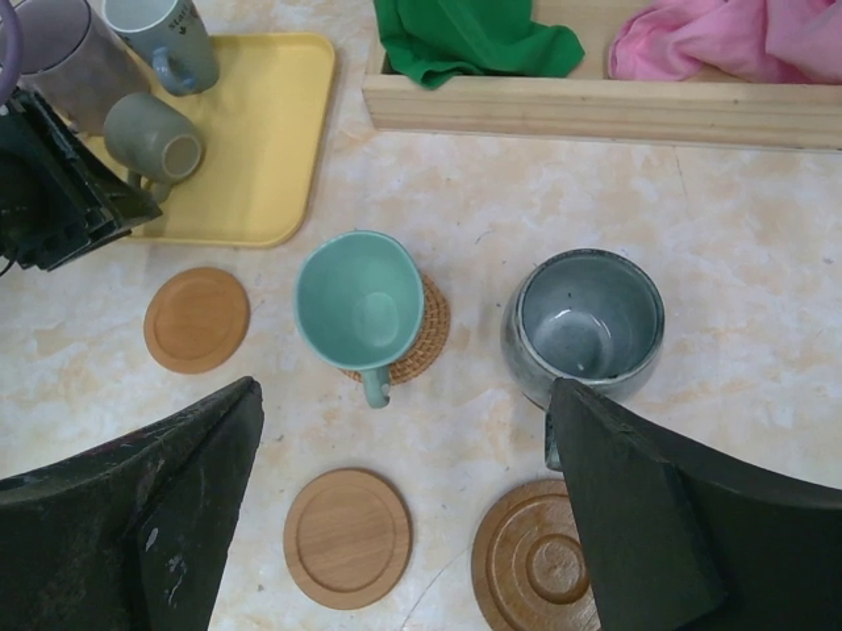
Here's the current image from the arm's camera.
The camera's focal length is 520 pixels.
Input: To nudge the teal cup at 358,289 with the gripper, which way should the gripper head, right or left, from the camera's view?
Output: Left.
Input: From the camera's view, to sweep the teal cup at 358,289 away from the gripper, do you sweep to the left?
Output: Yes.
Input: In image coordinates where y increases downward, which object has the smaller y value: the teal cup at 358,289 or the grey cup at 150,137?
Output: The grey cup.
